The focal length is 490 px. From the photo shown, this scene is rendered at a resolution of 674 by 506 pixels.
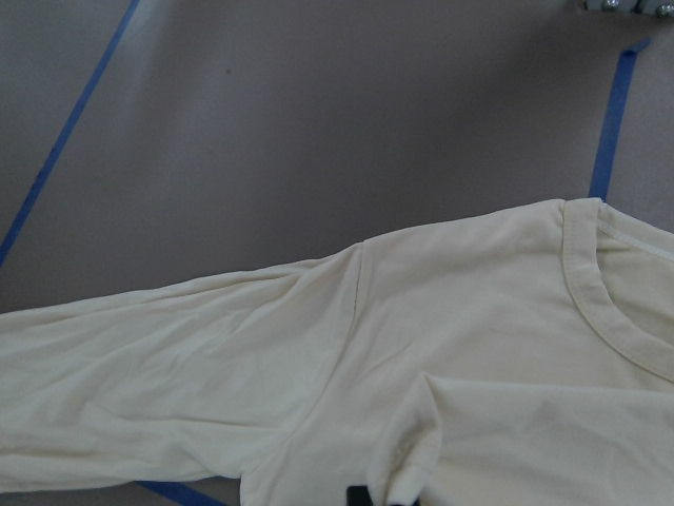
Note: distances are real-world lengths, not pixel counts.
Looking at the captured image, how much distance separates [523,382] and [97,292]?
0.28 meters

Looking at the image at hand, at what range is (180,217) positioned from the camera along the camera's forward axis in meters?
0.35

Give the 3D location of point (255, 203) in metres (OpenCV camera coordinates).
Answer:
(-0.058, -0.033, 0.340)

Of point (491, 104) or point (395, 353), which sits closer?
point (395, 353)

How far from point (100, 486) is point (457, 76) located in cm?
35.3

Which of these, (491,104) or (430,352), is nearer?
(430,352)

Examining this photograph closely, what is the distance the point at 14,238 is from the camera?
1.226 ft

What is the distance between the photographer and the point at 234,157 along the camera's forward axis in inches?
14.03

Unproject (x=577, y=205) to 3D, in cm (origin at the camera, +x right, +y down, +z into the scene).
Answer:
(14.0, -2.7, 28.6)

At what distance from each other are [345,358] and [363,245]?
0.07 meters

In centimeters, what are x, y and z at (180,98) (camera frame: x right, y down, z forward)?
(-12.5, -12.1, 38.6)

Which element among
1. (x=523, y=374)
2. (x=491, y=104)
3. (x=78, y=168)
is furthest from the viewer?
(x=78, y=168)

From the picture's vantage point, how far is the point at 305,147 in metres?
0.35

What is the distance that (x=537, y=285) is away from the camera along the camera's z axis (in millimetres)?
282

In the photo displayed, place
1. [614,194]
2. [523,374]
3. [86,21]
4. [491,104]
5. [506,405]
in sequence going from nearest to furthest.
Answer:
1. [506,405]
2. [523,374]
3. [614,194]
4. [491,104]
5. [86,21]

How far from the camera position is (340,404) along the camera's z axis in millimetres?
280

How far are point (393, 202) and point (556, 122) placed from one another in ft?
0.38

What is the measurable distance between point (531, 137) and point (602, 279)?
0.329 feet

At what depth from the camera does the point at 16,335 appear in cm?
34.2

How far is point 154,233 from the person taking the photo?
349mm

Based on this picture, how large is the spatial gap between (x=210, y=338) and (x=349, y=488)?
124mm

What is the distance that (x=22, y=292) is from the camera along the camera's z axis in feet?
1.17

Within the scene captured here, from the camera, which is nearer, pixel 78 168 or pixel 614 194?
pixel 614 194
